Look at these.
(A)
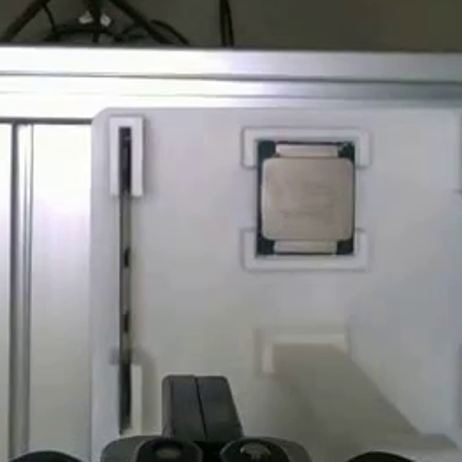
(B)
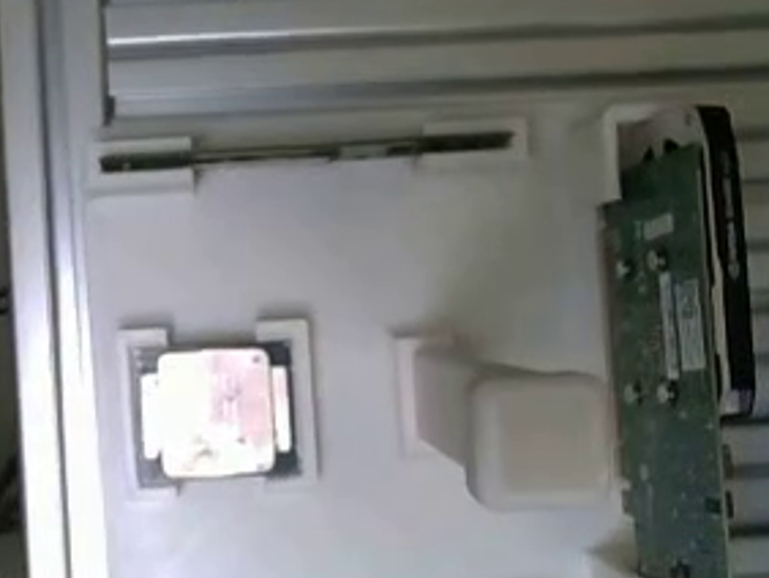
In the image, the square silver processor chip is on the left.
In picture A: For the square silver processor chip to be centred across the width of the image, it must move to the left.
